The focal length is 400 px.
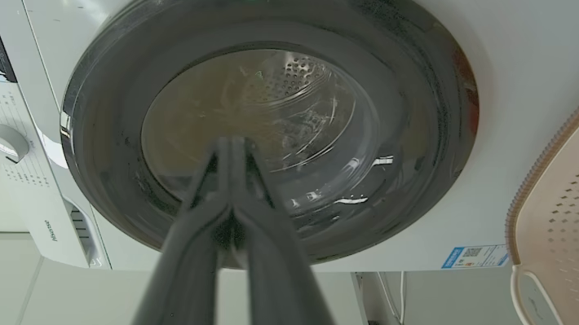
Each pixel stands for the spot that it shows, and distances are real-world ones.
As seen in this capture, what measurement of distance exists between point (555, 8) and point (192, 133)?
438 millimetres

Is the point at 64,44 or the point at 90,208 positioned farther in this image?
the point at 90,208

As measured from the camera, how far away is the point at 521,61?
483mm

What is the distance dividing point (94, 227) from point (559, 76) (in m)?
0.663

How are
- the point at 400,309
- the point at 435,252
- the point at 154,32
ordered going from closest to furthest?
the point at 154,32
the point at 435,252
the point at 400,309

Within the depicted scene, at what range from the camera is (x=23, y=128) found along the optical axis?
46.9cm

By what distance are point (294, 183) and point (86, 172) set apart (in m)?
0.315

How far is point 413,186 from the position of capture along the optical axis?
56.7 centimetres

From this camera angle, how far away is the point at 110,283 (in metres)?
1.486

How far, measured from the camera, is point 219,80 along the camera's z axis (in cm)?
49.9

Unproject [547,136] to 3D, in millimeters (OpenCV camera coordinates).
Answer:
(334, -36, 576)

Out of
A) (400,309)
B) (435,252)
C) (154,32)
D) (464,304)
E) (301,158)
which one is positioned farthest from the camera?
(400,309)

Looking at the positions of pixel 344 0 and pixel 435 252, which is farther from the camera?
pixel 435 252

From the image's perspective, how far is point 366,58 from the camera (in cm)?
42.5

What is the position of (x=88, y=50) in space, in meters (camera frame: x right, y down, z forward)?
(-0.195, -0.108, 0.359)

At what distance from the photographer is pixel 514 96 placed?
51.9 cm

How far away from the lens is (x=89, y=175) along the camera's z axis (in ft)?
1.590

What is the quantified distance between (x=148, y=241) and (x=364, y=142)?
1.139 feet

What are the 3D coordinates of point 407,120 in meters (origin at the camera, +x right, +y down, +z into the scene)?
(0.134, -0.050, 0.491)

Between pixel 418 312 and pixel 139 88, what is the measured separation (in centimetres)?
111.0

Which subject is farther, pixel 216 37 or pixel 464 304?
pixel 464 304

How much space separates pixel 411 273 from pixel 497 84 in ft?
2.971

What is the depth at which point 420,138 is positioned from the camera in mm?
508
